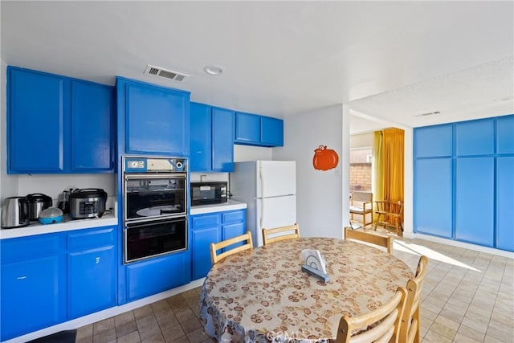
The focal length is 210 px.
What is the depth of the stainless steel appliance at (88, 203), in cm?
204.7
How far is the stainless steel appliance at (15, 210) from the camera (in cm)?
172.7
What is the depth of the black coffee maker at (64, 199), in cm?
223.6
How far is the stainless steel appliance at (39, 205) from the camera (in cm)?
191.0
